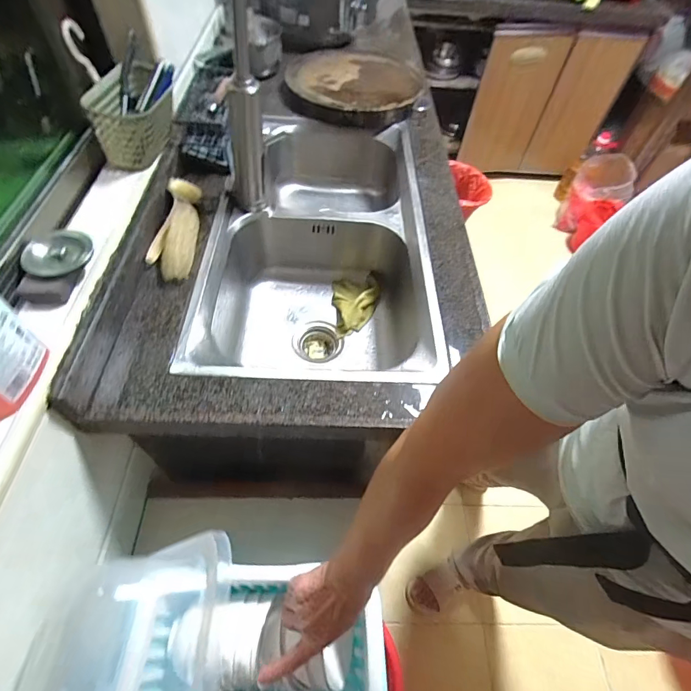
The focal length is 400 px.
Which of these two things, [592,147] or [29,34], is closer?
[29,34]

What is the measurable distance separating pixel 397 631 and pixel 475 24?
219.7 centimetres

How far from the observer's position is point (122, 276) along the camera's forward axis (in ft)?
1.91

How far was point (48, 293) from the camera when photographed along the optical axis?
495 mm

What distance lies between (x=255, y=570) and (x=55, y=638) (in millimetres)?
233

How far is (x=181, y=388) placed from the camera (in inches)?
21.07

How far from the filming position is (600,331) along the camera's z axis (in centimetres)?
21.6

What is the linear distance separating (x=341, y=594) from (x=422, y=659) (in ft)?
2.48

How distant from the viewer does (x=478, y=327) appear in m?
0.63

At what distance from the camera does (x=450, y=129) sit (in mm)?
2178

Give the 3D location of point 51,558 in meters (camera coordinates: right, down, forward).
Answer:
(-0.362, 0.263, 0.492)

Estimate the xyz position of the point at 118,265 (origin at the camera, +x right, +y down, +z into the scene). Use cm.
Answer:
(-32.9, -11.7, 58.0)

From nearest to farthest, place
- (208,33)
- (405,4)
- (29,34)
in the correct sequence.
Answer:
(29,34) → (208,33) → (405,4)

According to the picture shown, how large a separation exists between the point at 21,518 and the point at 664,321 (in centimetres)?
65.7

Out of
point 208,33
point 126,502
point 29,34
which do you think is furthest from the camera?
point 208,33

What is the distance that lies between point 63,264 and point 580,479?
27.52 inches

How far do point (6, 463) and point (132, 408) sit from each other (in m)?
0.14

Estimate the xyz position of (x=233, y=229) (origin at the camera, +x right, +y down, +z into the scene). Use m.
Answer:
(-0.205, -0.213, 0.735)

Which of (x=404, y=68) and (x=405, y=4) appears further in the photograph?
(x=405, y=4)

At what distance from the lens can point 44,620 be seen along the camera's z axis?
46.8 centimetres

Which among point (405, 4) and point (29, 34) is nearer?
point (29, 34)

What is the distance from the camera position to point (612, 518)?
0.39 meters

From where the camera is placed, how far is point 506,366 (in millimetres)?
270
